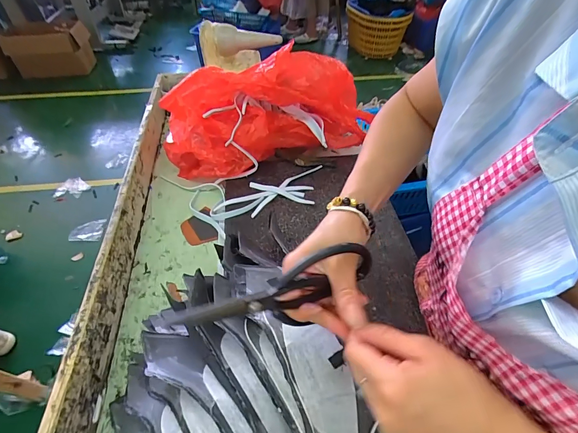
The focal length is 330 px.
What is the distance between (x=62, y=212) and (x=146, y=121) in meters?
1.336

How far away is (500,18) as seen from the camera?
0.766ft

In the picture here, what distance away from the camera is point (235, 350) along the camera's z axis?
1.244 feet

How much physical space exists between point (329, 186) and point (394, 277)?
0.243 m

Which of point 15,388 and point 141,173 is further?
point 15,388

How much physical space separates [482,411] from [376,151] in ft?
0.849

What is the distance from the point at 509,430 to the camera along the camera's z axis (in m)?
0.226

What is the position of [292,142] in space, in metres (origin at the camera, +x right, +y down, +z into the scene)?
(0.007, -0.164, 0.736)

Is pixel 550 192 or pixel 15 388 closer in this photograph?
pixel 550 192

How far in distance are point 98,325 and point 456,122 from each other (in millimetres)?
519

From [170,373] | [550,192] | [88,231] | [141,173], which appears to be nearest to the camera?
[550,192]

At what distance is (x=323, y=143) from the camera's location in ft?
2.337

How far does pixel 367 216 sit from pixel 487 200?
10.5cm

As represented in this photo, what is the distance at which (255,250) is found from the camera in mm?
557

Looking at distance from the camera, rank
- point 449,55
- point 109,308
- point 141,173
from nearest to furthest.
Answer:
1. point 449,55
2. point 109,308
3. point 141,173

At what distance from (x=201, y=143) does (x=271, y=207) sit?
198mm

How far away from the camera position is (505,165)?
241 millimetres

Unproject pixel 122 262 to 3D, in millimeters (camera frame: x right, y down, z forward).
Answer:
(-291, 79, 563)

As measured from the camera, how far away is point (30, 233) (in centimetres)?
164.7

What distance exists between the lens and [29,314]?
4.390 ft

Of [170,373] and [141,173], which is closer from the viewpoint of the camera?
[170,373]

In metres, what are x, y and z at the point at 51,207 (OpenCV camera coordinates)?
(-1.298, -0.050, 1.751)

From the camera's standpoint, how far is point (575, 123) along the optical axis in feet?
0.557
